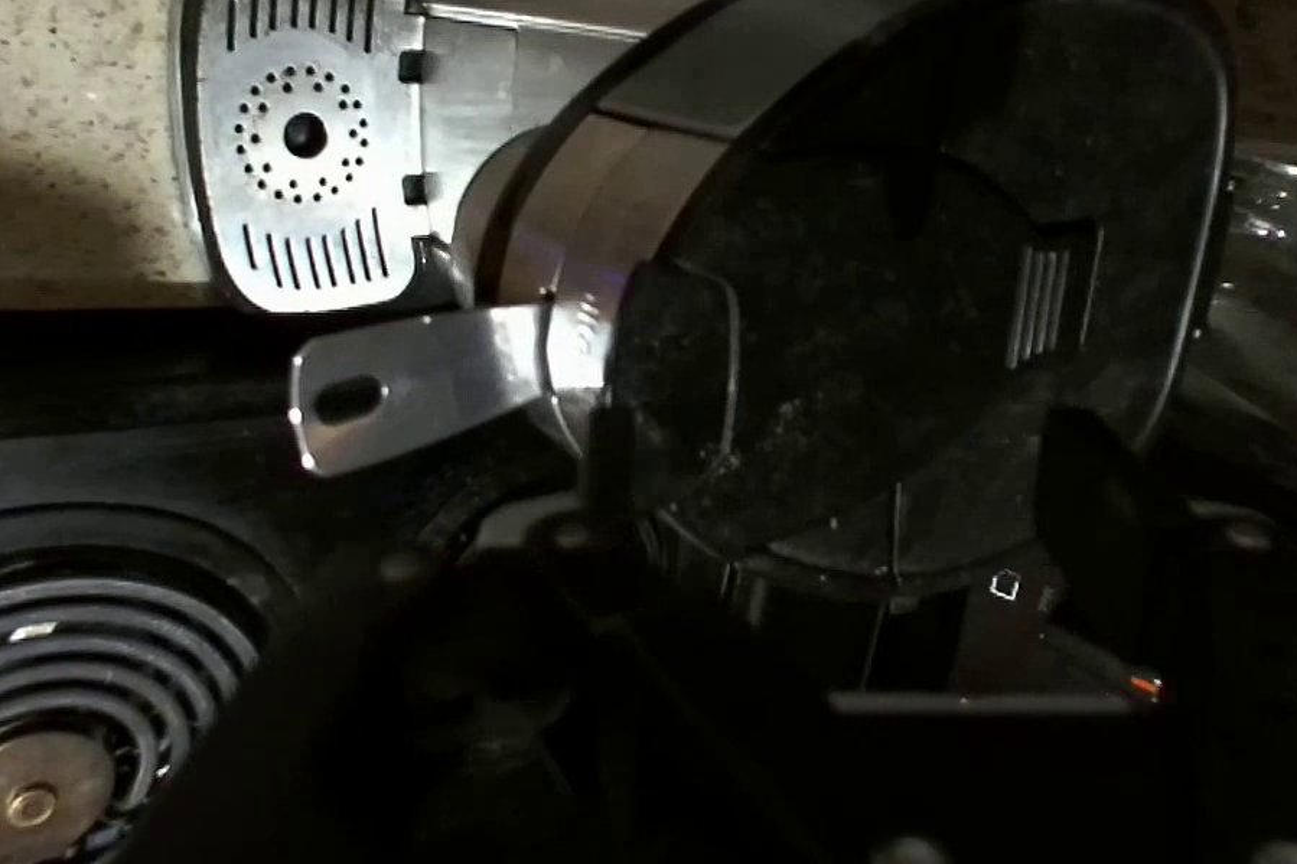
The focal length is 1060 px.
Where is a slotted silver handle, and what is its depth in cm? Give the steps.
Pixel: (413, 378)
Endpoints: (288, 417), (540, 348)
Apparent size = sqrt((540 - 288)^2 + (417 - 348)^2) = 261 px
True size: about 5.1 cm
Depth = focal length * true size / apparent size = 1060 * 5.1 / 261 = 20.7 cm
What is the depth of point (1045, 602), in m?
0.490
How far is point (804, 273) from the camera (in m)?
0.214
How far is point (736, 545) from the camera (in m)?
0.229
